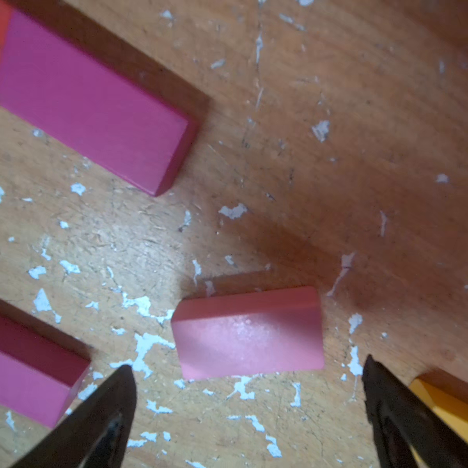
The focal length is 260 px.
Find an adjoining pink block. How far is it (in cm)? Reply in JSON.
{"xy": [251, 334], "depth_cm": 10.9}
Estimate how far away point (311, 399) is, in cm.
13.8
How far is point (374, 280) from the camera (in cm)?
12.0
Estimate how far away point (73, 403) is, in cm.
14.3
